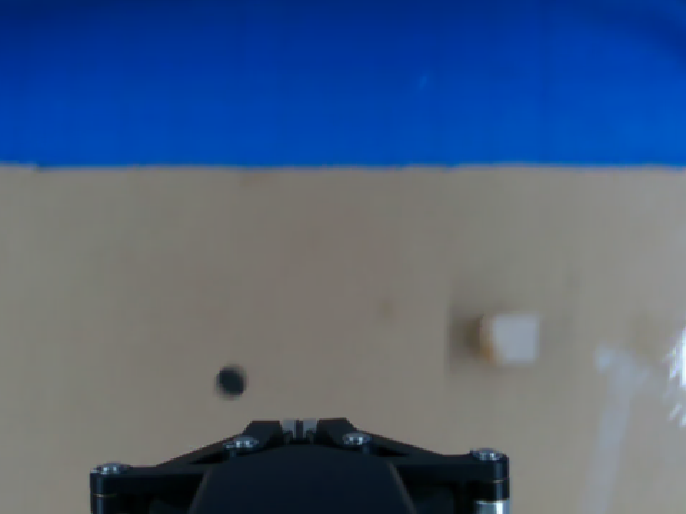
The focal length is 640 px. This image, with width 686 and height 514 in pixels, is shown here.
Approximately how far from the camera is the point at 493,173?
1.627 ft

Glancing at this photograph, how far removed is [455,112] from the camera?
0.501 m

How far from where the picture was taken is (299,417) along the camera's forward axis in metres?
0.467

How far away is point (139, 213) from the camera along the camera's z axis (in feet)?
1.566

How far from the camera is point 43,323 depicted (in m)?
0.464

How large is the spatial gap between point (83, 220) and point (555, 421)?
1.236 ft

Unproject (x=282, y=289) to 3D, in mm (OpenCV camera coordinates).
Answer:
(-45, 24, 477)

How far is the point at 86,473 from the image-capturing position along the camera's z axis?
0.454m

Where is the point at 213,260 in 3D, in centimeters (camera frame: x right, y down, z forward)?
(-9.7, 0.3, 47.7)

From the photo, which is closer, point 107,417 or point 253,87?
point 107,417

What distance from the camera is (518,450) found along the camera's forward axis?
47.3cm

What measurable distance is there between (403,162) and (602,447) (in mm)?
253

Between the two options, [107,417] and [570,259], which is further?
[570,259]

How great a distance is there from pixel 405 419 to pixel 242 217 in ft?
0.626

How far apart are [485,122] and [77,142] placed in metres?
0.310

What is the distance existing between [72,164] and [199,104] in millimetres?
107

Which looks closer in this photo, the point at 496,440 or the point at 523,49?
the point at 496,440

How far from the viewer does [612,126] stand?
0.505 meters

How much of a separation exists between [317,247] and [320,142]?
8.1 cm

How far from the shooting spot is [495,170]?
496 millimetres

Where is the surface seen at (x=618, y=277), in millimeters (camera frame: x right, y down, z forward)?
(202, 15, 491)
